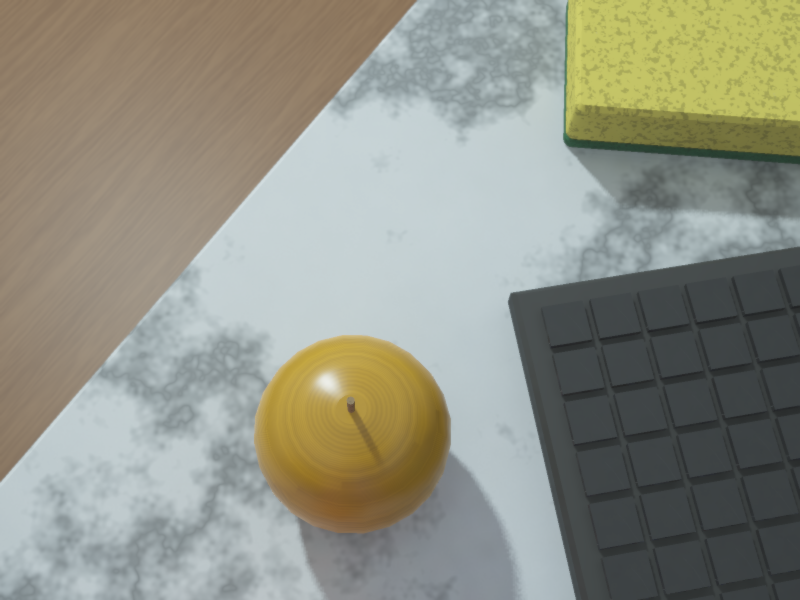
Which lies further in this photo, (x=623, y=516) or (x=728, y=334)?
(x=728, y=334)

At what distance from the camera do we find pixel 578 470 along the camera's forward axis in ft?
1.288

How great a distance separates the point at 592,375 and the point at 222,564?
0.152 metres

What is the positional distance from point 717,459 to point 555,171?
5.35 inches

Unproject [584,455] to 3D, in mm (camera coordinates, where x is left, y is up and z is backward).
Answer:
(-67, -56, -392)

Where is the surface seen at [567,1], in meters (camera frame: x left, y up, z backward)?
(-0.074, 0.131, -0.477)

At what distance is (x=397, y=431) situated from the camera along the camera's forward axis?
34.9cm

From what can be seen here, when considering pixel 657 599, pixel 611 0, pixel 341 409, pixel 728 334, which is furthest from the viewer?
pixel 611 0

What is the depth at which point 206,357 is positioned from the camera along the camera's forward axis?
0.420 metres

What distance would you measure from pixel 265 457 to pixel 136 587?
0.076m

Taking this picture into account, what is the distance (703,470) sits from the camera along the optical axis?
1.282 ft

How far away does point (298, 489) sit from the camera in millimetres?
352

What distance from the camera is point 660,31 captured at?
0.441m

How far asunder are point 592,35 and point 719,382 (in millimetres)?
148

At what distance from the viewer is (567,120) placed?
44.7 cm

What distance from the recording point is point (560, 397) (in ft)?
1.320

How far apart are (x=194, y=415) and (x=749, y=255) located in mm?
224

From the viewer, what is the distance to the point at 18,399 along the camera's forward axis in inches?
46.82

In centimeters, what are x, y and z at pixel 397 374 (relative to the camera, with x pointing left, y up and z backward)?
(0.1, -2.5, -35.8)

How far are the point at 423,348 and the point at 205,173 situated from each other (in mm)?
920

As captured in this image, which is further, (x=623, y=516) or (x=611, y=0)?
(x=611, y=0)

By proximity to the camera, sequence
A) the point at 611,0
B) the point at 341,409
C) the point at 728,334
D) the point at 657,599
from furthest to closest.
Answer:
the point at 611,0
the point at 728,334
the point at 657,599
the point at 341,409
